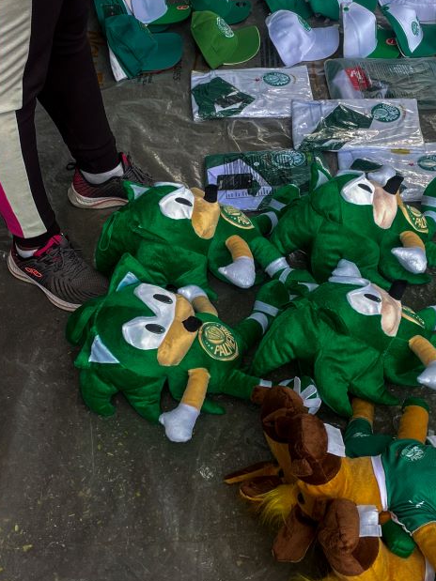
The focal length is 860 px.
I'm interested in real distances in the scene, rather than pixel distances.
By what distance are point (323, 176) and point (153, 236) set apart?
0.44m

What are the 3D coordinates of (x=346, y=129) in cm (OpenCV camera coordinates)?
(37, -47, 249)

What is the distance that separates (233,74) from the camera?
106 inches

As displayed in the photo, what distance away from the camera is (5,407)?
1.85 m

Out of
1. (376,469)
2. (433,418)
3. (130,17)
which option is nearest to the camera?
(376,469)

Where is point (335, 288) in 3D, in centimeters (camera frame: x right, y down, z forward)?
(24, 0, 176)

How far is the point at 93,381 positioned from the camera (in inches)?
70.3

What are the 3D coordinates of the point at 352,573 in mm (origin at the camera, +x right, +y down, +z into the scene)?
(221, 465, 1380)

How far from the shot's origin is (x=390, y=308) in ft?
5.70

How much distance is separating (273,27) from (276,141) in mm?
472

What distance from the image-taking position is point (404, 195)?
229 centimetres

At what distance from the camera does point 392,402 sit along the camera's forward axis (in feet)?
5.76

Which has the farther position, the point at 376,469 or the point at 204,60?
the point at 204,60

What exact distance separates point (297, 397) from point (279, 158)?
3.43 ft

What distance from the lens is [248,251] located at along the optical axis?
6.64 feet

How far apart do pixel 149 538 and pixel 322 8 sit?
1.91 meters

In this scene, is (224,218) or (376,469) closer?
(376,469)

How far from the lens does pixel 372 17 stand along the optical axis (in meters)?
2.75

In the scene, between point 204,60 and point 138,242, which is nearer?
point 138,242

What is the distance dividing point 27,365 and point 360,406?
2.43 ft

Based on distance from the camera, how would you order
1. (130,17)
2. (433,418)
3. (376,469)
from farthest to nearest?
(130,17)
(433,418)
(376,469)

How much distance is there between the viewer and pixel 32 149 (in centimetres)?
183

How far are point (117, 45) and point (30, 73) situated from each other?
104cm
